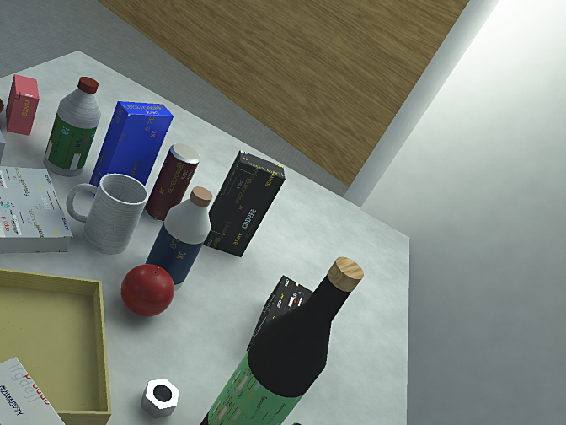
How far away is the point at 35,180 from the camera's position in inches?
33.47

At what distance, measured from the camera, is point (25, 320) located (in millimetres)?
678

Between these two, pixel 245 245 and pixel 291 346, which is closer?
pixel 291 346

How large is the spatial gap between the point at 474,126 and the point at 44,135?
877mm

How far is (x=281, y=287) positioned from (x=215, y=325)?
118 millimetres

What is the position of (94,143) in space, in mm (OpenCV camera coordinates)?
(-360, -131, 1061)

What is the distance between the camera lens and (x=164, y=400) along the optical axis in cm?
68.6

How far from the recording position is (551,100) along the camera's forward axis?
1177 mm

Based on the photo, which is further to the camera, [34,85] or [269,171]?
[34,85]

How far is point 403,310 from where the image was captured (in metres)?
1.102

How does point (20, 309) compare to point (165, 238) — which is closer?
point (20, 309)

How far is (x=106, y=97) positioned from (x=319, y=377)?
30.37 inches

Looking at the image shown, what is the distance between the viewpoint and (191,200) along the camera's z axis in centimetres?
77.5

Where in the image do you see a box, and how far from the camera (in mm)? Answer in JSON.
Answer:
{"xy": [132, 141], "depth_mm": 894}

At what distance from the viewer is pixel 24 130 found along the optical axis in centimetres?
97.4

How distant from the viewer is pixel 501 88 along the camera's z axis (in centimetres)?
118.6

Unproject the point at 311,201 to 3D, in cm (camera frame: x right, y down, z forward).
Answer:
(6.4, -2.6, 128.8)

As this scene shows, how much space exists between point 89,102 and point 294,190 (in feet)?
1.773

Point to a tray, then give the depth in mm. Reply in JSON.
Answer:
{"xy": [50, 339], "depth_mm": 673}
